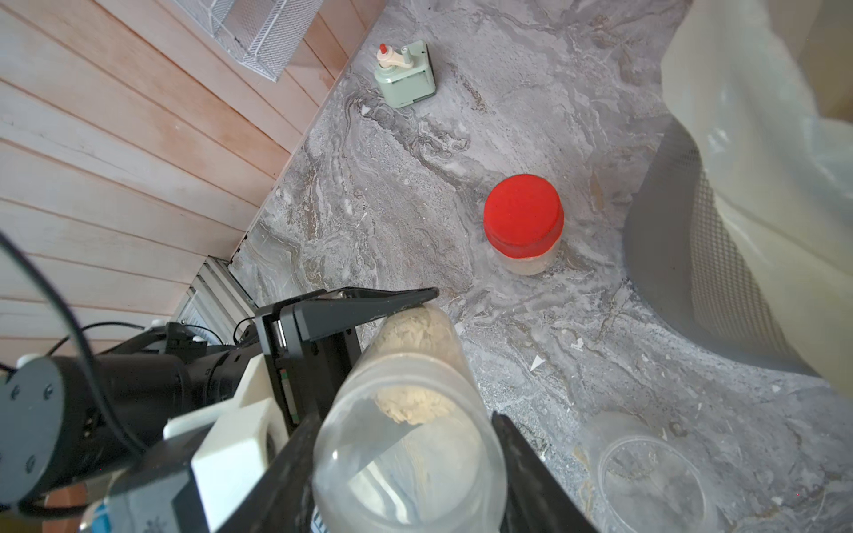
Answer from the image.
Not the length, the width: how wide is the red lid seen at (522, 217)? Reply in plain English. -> The span of the red lid seen at (522, 217) from edge to edge is 2.6 inches.
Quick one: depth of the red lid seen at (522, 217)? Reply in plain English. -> Looking through the camera, the red lid seen at (522, 217) is about 10.4 inches away.
